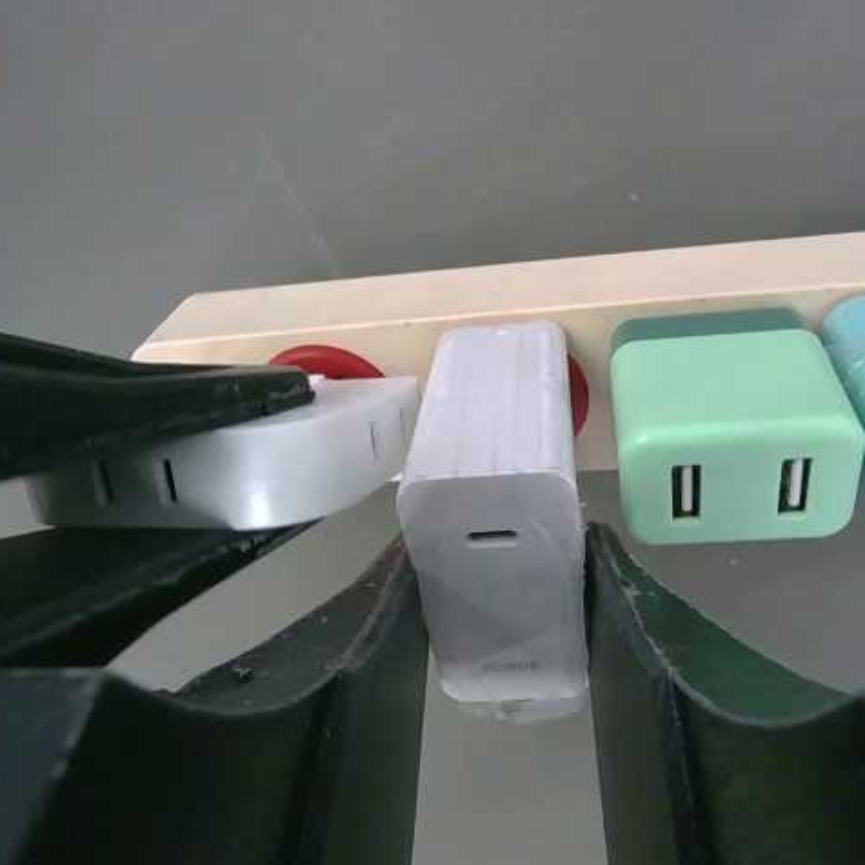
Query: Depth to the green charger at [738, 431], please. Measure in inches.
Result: roughly 5 inches
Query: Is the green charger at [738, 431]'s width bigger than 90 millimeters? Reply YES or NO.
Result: NO
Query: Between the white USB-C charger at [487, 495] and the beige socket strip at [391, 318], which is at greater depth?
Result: the beige socket strip
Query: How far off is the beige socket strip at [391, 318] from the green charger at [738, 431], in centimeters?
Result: roughly 8 centimeters
